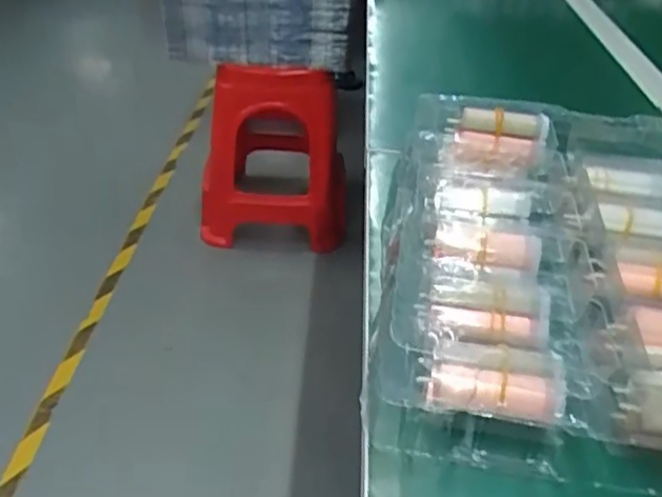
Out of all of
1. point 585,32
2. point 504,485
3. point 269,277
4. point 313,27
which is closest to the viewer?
point 504,485

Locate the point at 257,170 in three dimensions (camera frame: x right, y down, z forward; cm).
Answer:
(-15.5, -16.5, 136.4)

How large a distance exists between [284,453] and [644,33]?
894 millimetres

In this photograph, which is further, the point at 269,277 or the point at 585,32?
the point at 269,277

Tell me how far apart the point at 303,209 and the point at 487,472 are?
0.905m

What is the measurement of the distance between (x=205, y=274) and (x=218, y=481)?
0.441 m

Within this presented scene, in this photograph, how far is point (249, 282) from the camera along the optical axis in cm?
127.1

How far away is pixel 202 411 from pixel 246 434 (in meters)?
0.082

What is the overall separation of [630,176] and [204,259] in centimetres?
95.1

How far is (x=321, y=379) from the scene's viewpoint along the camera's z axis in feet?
3.631

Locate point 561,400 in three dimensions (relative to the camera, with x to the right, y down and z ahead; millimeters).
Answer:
(104, 69, 293)

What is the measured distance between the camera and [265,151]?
1257 millimetres

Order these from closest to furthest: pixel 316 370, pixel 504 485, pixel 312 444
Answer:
1. pixel 504 485
2. pixel 312 444
3. pixel 316 370

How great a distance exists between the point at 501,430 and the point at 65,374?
925mm

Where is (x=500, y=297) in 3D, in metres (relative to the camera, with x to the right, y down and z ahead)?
(0.089, 0.026, 0.341)

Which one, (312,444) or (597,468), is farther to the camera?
(312,444)

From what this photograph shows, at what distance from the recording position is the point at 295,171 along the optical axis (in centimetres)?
130.5

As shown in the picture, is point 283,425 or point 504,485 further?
point 283,425

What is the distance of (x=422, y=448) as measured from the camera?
1.001 feet

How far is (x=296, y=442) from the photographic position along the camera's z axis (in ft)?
3.379

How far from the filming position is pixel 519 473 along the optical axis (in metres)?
0.298

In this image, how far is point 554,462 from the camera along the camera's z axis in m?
0.303

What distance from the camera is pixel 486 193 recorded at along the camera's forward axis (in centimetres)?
42.7
